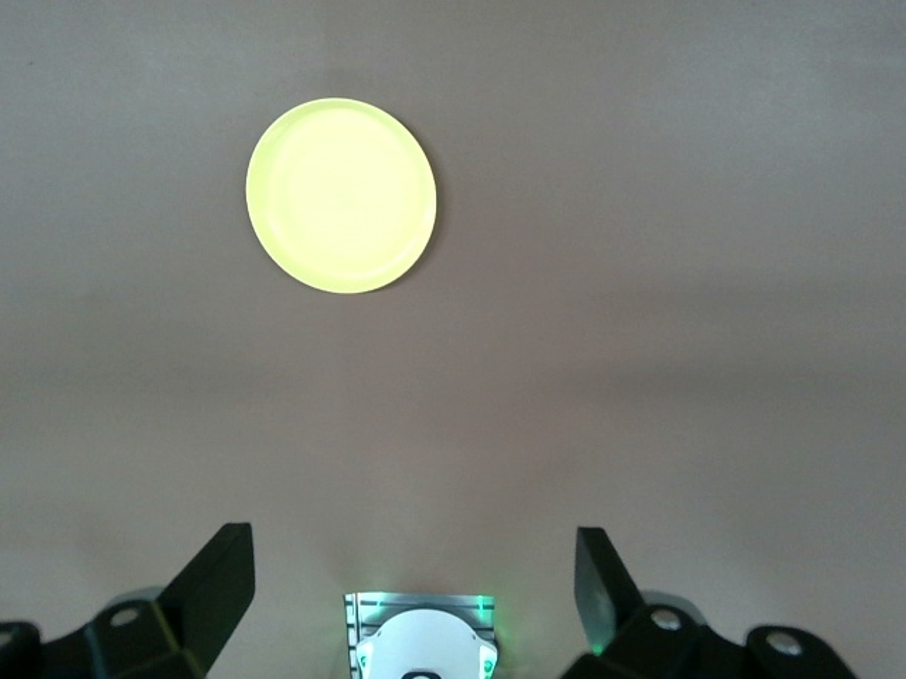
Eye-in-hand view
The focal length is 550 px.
Operator: Determine the physical width of the yellow plate. A rough figure will do.
Robot: 19 centimeters
